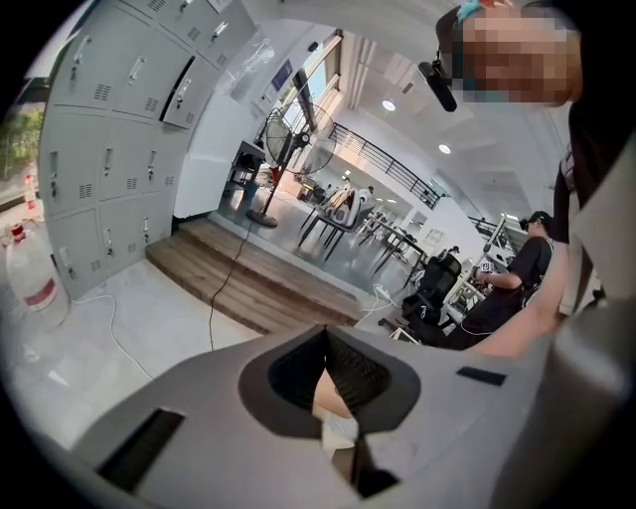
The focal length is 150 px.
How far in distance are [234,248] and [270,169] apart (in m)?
2.318

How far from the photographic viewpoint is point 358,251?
2889 mm

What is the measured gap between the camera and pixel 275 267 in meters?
1.271

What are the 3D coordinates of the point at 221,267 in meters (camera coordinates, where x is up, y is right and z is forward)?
(-0.134, -0.790, 1.045)

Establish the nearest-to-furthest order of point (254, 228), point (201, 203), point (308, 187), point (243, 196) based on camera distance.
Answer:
point (201, 203) < point (254, 228) < point (243, 196) < point (308, 187)

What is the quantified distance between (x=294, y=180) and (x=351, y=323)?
4.576 meters

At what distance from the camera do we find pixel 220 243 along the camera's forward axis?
1.133 m

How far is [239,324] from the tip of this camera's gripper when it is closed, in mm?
1028

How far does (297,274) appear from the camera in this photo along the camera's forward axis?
1350 mm

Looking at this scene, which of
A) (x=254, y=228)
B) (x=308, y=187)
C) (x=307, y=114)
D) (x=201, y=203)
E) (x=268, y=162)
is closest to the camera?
(x=201, y=203)

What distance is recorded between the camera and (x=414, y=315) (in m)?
1.253

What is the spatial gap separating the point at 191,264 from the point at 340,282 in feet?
4.323

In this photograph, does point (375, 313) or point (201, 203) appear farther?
point (375, 313)

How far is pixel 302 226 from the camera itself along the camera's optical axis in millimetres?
2263

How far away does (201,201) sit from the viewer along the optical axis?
1.090 metres

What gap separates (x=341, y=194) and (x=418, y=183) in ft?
20.159

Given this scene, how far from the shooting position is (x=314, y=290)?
1.275m

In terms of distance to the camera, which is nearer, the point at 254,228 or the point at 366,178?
the point at 254,228

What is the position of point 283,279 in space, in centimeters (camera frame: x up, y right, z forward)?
(-23.8, -31.1, 119.5)

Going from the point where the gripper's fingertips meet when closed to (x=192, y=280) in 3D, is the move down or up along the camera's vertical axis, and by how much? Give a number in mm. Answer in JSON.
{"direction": "down", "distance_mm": 147}

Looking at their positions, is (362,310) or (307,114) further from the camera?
(307,114)

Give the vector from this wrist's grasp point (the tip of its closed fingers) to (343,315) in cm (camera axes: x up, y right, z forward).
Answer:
(-50.0, 17.8, 110.0)

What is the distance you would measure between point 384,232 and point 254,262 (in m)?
5.139

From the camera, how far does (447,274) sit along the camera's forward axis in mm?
1342

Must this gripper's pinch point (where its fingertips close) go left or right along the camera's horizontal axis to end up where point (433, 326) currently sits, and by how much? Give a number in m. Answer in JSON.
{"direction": "right", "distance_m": 1.124}

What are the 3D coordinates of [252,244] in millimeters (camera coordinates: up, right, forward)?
(67, -675, 1393)

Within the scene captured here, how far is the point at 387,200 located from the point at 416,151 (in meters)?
2.577
